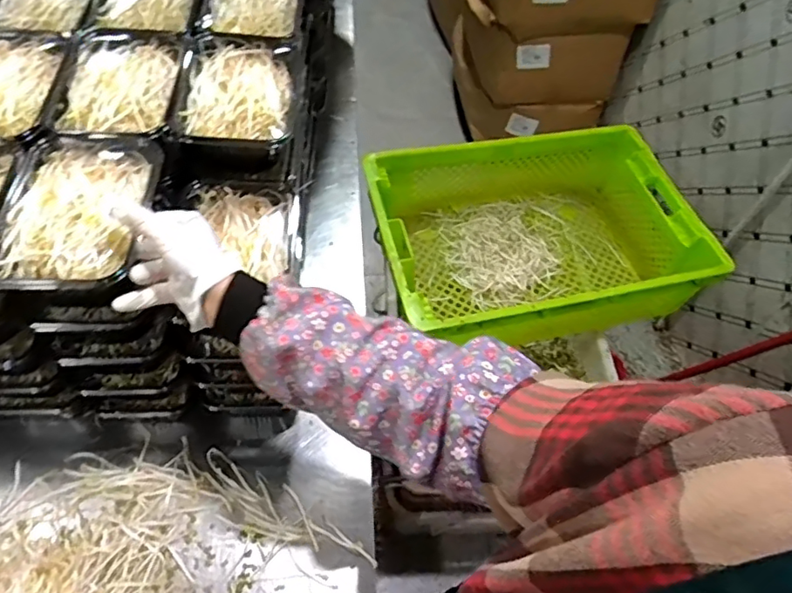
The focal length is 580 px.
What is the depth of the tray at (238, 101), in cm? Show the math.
Endpoints: (174, 94), (303, 93)
Real span ≈ 14.7 cm
Span in the image = √((303 - 174)² + (94 - 93)²) = 129 px
Depth = focal length × real span / span in the image = 580 × 14.7 / 129 = 66.1 cm
